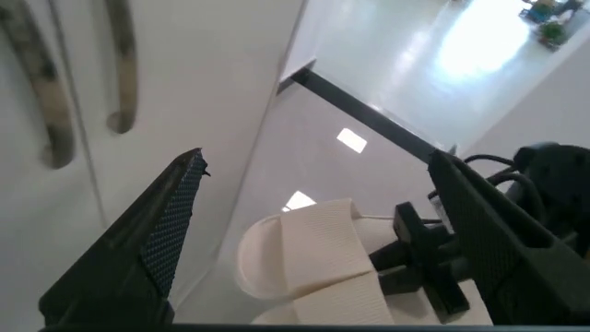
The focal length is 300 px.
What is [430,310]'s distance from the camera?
28.5 cm

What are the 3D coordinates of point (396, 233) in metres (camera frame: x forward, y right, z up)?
(0.314, 0.107, -0.067)

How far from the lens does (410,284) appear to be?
10.85 inches

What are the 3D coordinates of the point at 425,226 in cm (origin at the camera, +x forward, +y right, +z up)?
(29.2, 12.7, -5.5)

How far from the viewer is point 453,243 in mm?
277

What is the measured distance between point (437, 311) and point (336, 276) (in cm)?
9.9

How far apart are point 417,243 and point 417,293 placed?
5.4 cm

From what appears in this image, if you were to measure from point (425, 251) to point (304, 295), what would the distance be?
0.383 ft

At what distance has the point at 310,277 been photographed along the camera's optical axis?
265 millimetres

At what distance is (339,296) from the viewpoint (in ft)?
0.811

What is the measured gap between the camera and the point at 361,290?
9.78 inches

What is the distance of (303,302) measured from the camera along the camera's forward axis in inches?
9.78

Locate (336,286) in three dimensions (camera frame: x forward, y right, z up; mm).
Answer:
(254, 36, -98)

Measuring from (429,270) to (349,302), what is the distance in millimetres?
81

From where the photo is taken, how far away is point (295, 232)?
0.970ft

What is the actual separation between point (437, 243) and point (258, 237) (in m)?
0.179

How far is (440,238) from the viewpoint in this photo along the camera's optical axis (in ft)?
0.924
